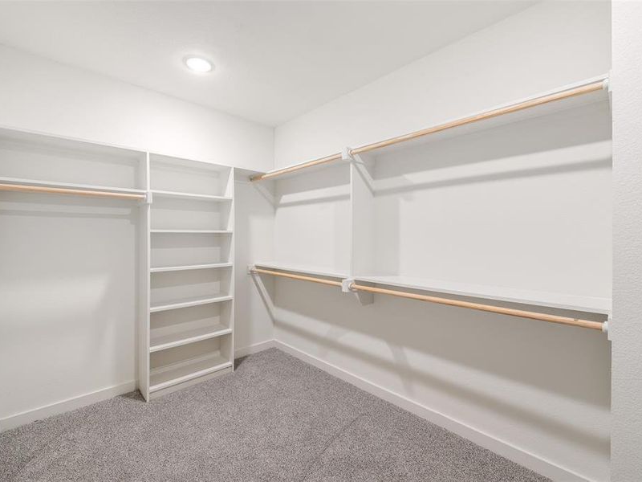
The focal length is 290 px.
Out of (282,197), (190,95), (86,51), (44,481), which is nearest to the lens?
(44,481)

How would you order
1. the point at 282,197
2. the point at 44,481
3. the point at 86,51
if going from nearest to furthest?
1. the point at 44,481
2. the point at 86,51
3. the point at 282,197

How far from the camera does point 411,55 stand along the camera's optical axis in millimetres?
2009

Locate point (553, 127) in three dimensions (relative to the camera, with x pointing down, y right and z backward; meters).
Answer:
(-0.57, 1.17, -1.55)

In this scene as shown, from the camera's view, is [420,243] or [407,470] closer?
[407,470]

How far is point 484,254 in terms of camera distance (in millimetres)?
1781

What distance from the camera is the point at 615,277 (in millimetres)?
990

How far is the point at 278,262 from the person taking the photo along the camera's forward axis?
313 cm

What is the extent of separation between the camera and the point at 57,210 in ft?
6.40

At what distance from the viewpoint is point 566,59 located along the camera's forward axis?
152 centimetres

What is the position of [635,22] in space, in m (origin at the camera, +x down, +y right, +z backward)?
(-0.67, 0.96, -0.95)

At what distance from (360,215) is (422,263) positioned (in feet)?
1.76

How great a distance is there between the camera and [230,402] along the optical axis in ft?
7.06

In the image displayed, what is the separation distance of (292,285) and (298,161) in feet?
4.19

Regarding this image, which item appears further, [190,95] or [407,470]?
[190,95]

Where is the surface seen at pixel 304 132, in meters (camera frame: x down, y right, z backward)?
(-1.08, -0.17, -2.92)

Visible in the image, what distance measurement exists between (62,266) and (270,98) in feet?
6.79

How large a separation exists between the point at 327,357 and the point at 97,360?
184 cm

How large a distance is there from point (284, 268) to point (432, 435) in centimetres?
159

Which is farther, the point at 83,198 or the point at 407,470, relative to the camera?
the point at 83,198

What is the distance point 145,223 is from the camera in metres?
2.16

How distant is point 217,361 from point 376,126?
2439 millimetres

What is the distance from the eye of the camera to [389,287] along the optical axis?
2136 millimetres
